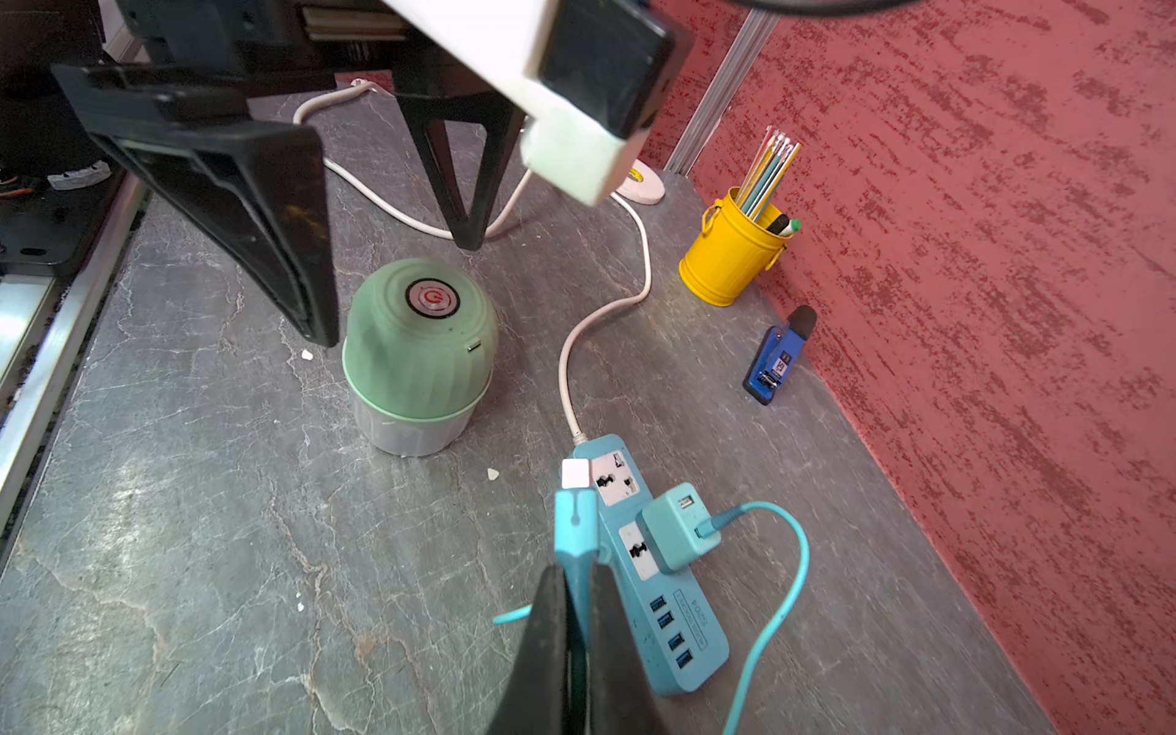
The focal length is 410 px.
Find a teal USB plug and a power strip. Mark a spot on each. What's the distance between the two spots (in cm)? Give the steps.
Teal USB plug: pixel (671, 516), depth ~ 26.3 cm
Power strip: pixel (683, 649), depth ~ 25.9 cm
Difference across the image ~ 7.7 cm
Depth difference = 26.3 - 25.9 = 0.4 cm
Distance = sqrt(difference across the image**2 + depth difference**2) = sqrt(7.7**2 + 0.4**2) = 7.7 cm
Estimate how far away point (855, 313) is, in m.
0.552
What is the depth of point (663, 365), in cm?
45.5
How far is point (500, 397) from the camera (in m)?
0.349
